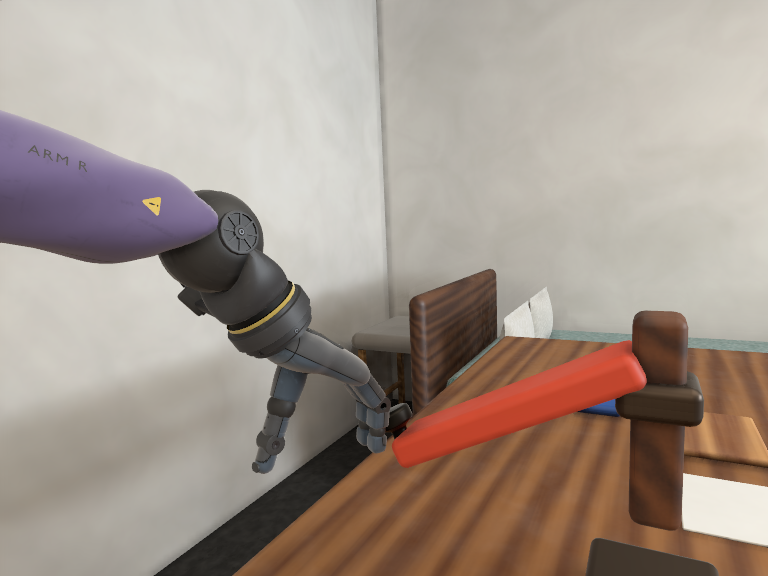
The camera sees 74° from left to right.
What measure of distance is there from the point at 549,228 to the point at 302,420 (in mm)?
1569

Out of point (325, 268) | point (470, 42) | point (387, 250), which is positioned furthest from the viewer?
point (387, 250)

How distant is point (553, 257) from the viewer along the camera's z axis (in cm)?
266.0

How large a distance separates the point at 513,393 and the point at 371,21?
293.4 cm

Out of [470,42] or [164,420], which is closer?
[164,420]

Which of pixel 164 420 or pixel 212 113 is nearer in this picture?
pixel 164 420

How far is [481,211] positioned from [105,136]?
1.88 m

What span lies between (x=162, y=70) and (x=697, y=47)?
221.8 cm

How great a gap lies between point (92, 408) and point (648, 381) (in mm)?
1536

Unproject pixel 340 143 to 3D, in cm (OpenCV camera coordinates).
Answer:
(-22.3, -73.9, 261.4)

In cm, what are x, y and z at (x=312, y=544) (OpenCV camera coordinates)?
(-7.5, 27.0, 53.9)

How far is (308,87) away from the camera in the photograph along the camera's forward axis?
2360mm

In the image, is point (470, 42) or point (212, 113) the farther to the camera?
point (470, 42)

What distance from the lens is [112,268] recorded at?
4.973 ft

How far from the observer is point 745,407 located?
0.85 meters

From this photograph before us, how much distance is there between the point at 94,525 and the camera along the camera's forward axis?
1483 millimetres

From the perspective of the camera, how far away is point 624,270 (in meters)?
2.52

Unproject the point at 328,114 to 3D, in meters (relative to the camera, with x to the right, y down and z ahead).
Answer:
(-0.273, -0.853, 2.511)

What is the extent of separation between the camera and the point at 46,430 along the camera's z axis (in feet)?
4.46

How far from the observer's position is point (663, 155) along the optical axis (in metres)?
2.37

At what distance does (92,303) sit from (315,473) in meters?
1.27

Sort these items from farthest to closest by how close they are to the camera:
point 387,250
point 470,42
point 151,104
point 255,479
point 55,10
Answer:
point 387,250 → point 470,42 → point 255,479 → point 151,104 → point 55,10

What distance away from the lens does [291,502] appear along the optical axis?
2.07m
